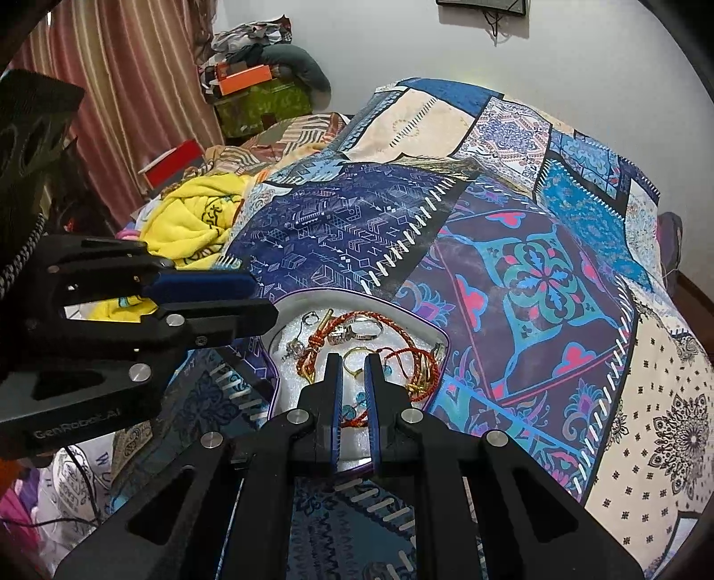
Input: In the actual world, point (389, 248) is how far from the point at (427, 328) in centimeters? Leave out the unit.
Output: 9.0
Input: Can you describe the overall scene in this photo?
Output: A black gripper reaches toward a small open container of jewelry resting on a colorful patchwork-patterned cover. Behind it are a yellow cloth, a striped curtain and a pile of belongings against a pale wall.
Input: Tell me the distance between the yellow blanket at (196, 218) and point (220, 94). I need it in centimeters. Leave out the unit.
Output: 131.5
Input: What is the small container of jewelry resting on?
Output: A patchwork-patterned cover
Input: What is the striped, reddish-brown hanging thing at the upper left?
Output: It is a curtain.
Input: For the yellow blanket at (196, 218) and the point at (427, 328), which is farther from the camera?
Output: yellow blanket
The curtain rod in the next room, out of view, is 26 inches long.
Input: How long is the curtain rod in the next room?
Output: The curtain rod in the next room is 26 inches long.
